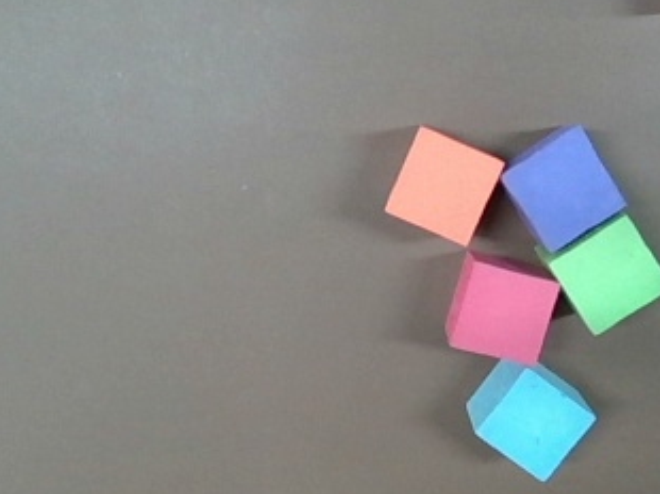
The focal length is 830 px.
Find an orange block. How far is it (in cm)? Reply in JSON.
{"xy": [446, 184], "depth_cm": 53.2}
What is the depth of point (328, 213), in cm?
60.1
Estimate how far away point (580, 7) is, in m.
0.573
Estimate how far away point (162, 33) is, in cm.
58.0
